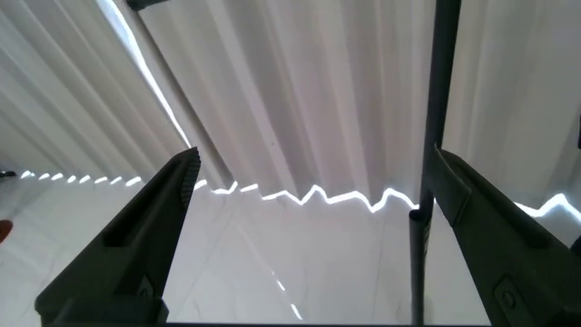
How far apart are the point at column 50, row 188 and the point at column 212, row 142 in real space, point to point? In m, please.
Around 1.49 metres.
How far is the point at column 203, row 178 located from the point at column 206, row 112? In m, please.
Around 0.52 metres.
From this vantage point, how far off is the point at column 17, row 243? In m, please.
Around 1.84 metres.
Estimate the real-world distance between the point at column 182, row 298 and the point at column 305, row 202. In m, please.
Around 0.72 metres.
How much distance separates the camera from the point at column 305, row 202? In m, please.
Around 1.49 metres.
